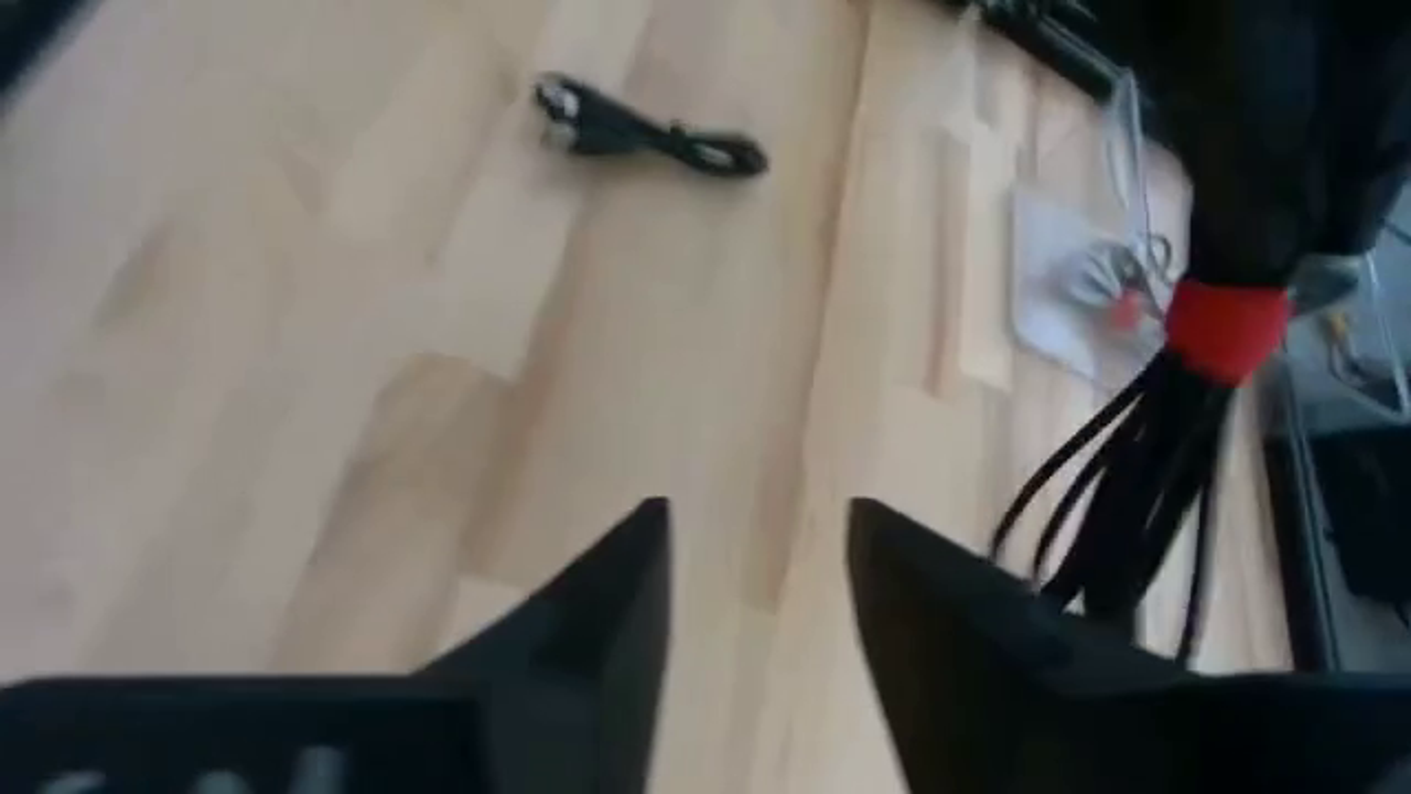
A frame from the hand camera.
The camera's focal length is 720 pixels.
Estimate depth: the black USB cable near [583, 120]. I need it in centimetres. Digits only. 33.1
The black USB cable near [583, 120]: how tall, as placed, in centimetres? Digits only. 2.0
